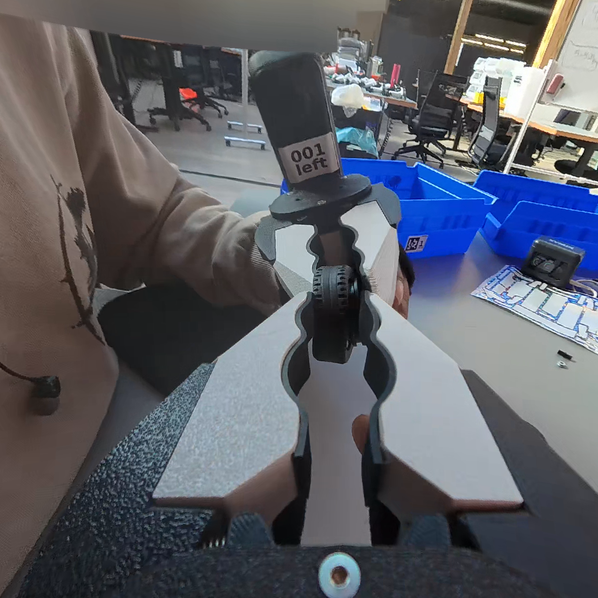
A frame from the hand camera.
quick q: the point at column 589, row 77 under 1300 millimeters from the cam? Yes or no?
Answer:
No.
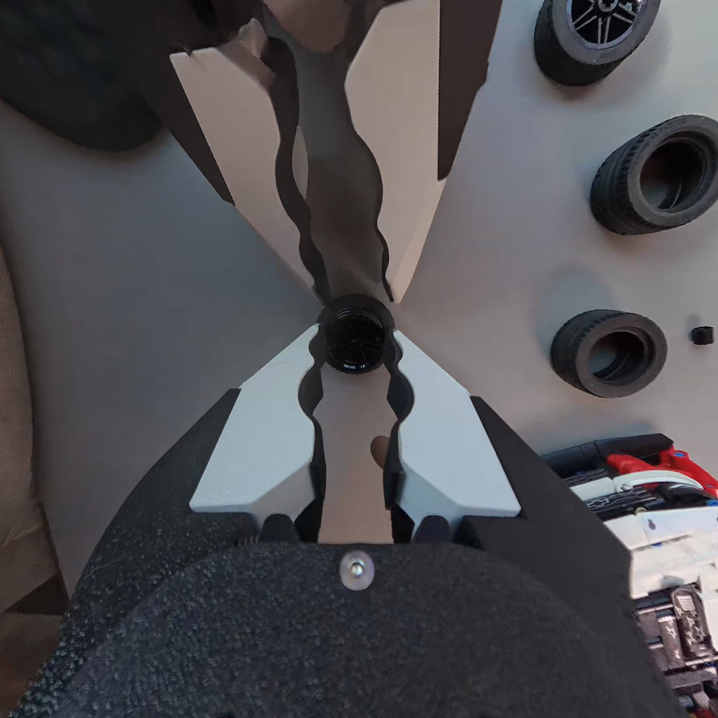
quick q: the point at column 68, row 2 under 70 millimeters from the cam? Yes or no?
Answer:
No.
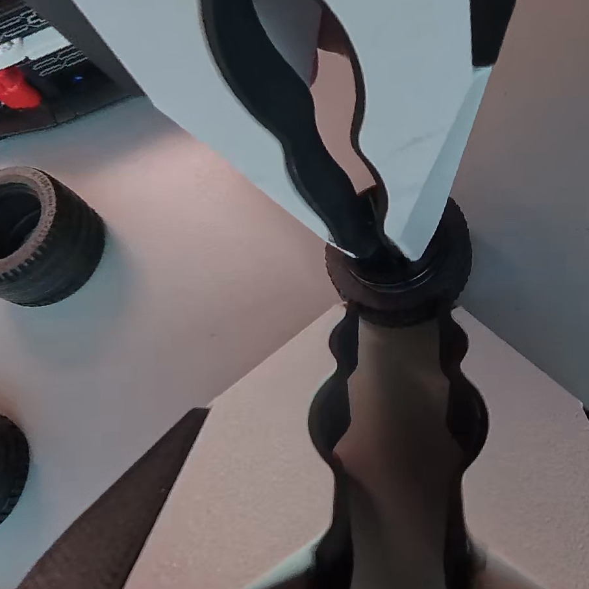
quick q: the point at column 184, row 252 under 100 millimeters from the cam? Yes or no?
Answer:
No.
